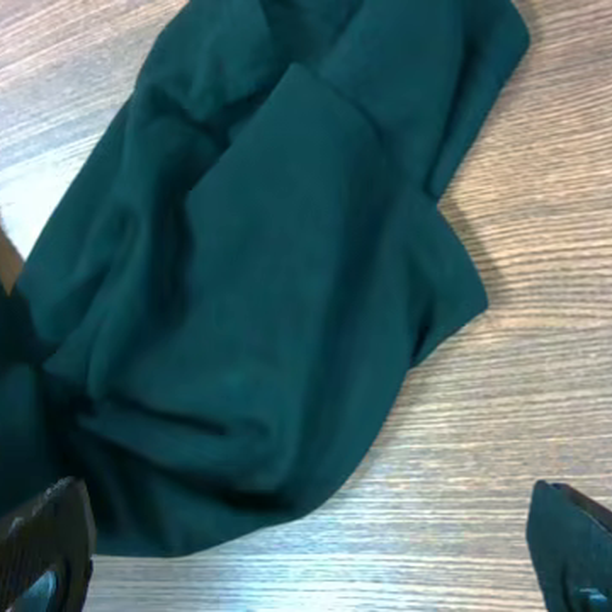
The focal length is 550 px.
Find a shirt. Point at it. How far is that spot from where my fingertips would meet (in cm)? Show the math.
Where the fingertips would meet: pixel (321, 506), depth ≈ 9.5 cm
Shirt: pixel (209, 288), depth ≈ 26.8 cm
Forward = object depth − fingertip depth = 26.8 − 9.5 = 17.3 cm
Right of the fingertips ≈ -5.5 cm
Down from the fingertips ≈ -4.3 cm
Total distance = √(forward² + right² + down²) = √(17.3² + (-5.5)² + (-4.3)²) = 18.7 cm
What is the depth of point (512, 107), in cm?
23.8
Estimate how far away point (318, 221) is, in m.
0.248
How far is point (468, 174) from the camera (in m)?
0.242
